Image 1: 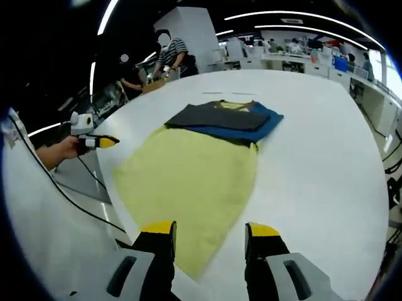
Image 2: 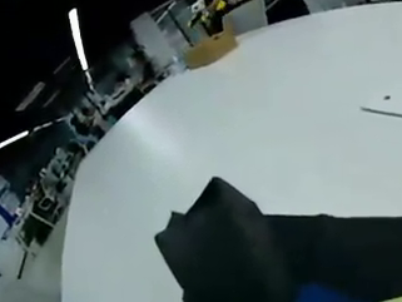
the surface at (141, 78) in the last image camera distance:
5007mm
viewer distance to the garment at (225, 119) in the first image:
325mm
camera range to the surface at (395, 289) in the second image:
115mm
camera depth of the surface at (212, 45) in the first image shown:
2283mm
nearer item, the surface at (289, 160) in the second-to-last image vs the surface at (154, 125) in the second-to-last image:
the surface at (289, 160) in the second-to-last image
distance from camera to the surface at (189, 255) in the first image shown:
140mm
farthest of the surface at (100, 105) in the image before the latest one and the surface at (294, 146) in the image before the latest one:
the surface at (100, 105) in the image before the latest one
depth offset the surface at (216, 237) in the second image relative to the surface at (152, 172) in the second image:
-281mm
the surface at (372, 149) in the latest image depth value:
218mm
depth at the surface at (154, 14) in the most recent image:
4862mm
